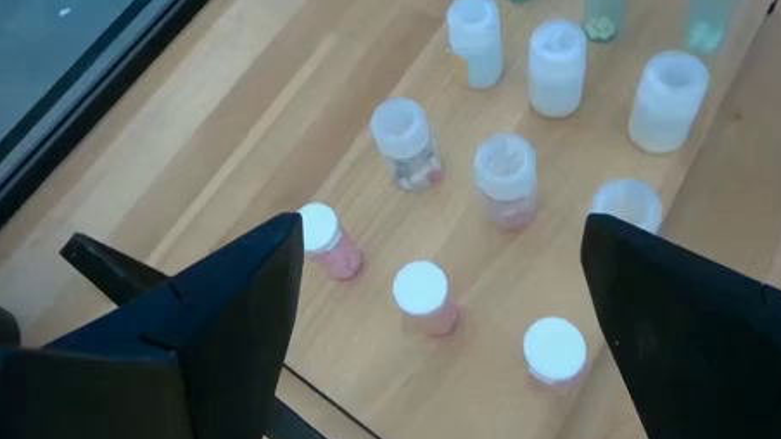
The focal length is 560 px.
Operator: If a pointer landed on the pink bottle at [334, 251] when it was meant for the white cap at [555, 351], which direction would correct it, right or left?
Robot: Right
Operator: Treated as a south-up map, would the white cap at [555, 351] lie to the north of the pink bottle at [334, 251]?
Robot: Yes
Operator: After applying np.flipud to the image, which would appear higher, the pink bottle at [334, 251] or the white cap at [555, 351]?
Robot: The white cap
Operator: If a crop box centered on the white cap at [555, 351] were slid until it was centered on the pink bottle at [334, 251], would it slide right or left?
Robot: Left
